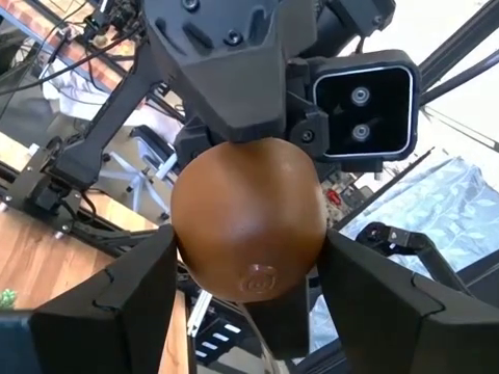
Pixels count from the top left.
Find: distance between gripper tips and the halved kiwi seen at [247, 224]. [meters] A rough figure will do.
Distance is 0.02m.
